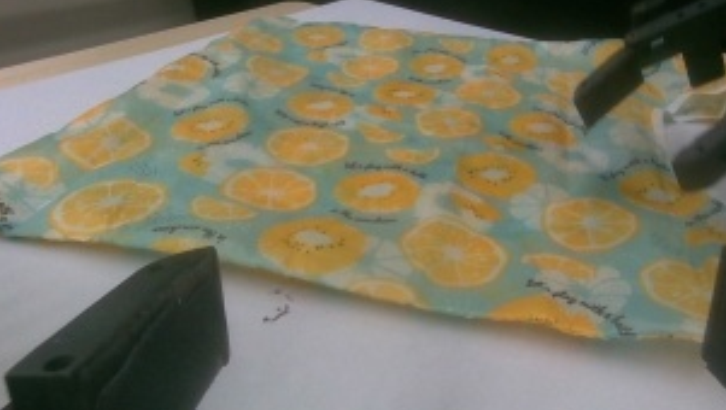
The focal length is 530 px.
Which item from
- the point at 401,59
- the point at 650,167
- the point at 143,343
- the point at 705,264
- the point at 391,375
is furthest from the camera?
the point at 401,59

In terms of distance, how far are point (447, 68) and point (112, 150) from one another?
26.2cm

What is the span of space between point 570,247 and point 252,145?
19.3 cm

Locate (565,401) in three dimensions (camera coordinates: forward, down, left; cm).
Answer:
(18.3, 7.2, -7.5)

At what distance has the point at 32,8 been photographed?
141.4cm

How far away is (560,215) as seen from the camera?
0.274m

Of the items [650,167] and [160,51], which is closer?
[650,167]

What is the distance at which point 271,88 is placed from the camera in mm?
398

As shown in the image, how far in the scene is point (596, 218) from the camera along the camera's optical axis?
27.1cm

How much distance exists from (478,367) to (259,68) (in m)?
0.316

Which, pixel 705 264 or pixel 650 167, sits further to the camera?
pixel 650 167

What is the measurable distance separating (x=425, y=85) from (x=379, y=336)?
25.3cm

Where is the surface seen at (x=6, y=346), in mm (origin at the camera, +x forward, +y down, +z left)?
(207, 54, 134)

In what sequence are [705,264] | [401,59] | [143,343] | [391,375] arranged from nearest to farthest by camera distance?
[143,343] < [391,375] < [705,264] < [401,59]

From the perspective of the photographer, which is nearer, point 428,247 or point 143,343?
point 143,343

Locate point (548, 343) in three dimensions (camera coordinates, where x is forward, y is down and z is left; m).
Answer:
(0.205, 0.057, -0.076)

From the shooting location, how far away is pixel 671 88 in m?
0.408

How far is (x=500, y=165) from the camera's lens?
0.317 m

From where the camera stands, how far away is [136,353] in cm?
6.7

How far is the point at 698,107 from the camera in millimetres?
363

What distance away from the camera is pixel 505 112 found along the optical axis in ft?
1.241

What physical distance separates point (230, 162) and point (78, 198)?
0.077m

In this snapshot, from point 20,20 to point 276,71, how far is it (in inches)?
51.22
